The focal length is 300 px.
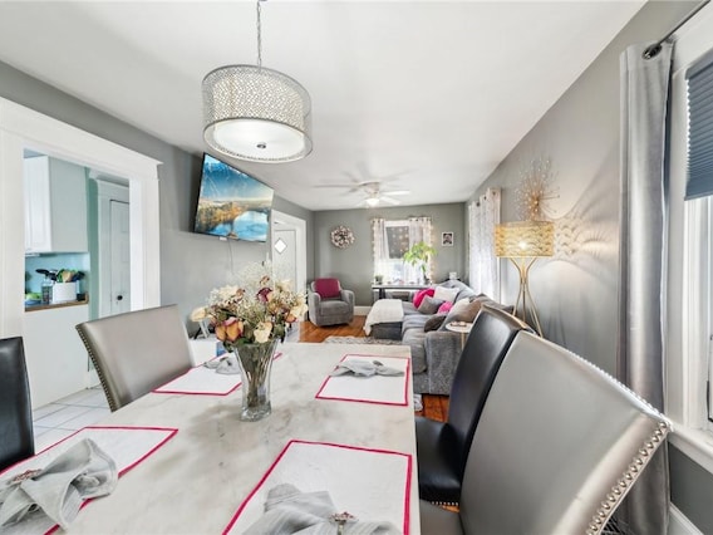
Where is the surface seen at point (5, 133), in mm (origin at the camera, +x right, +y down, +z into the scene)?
(-1903, -725, 1625)

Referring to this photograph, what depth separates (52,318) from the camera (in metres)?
2.75

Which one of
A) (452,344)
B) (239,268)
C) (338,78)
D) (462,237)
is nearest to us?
(338,78)

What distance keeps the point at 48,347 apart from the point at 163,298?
1103 mm

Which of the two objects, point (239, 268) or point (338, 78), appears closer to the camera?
point (338, 78)

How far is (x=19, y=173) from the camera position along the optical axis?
1705 millimetres

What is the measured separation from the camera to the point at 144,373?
4.45ft

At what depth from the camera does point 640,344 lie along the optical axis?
3.87ft

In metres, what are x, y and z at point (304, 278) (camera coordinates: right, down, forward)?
(-1.10, 0.23, 6.31)

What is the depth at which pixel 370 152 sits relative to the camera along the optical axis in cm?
305

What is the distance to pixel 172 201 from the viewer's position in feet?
9.34

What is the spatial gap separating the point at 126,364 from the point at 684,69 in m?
2.55

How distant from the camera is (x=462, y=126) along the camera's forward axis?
97.4 inches

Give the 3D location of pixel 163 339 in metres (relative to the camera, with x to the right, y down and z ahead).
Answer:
(-0.98, 0.37, 1.51)

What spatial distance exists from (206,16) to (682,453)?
271 centimetres

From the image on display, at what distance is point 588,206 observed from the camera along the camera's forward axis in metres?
1.73

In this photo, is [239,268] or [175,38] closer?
[175,38]

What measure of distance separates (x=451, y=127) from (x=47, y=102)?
2788 mm

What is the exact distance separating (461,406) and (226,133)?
1506 mm

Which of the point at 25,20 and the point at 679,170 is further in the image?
the point at 25,20

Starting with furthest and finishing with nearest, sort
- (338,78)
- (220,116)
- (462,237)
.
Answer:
(462,237), (338,78), (220,116)

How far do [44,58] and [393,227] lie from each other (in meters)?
5.57

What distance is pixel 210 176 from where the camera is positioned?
9.79ft
